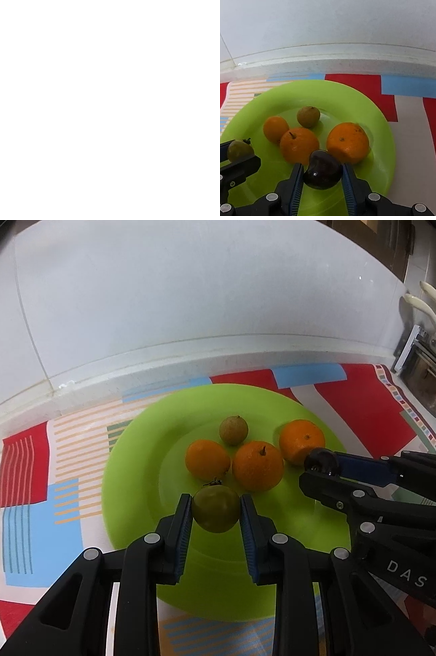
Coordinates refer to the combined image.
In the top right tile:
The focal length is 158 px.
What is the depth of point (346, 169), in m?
0.104
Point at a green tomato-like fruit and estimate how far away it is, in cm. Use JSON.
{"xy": [239, 150], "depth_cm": 13.3}
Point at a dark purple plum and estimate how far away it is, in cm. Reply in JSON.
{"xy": [322, 174], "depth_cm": 10.3}
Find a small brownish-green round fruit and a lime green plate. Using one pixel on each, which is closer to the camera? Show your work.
Small brownish-green round fruit: at (308, 116), depth: about 18.2 cm
Lime green plate: at (381, 168), depth: about 13.8 cm
Comparison: 13.8 < 18.2
Closer to the camera: lime green plate
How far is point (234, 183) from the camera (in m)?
0.105
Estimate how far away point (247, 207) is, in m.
0.068
